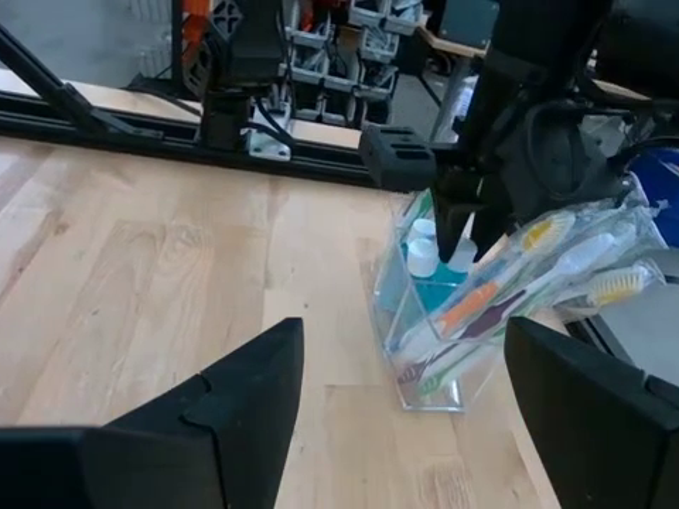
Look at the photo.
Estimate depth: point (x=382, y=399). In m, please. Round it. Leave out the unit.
0.3
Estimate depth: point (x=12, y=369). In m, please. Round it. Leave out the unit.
0.3
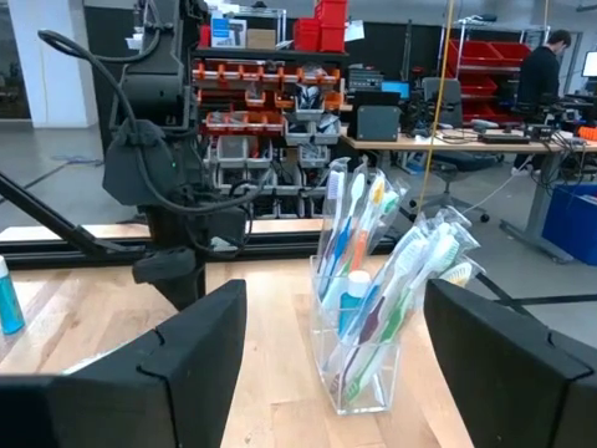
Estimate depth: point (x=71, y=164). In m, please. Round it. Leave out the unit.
4.1
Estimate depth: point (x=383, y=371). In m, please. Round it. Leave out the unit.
0.4
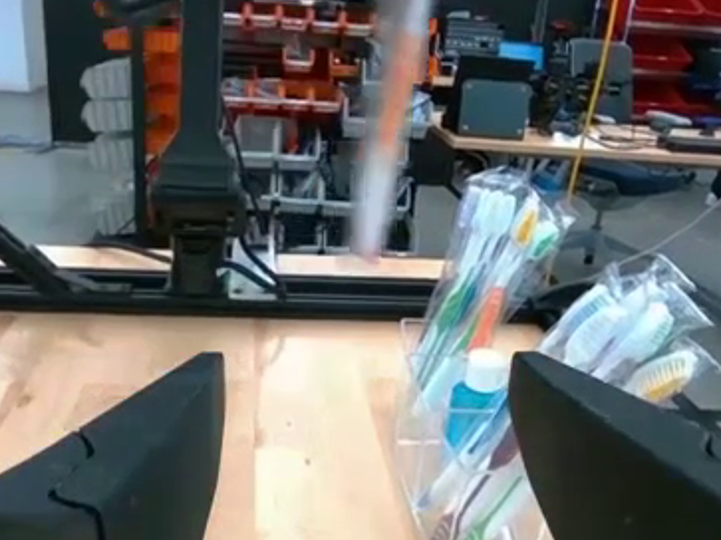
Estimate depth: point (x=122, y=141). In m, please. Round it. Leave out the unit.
2.6
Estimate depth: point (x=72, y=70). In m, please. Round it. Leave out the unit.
3.9
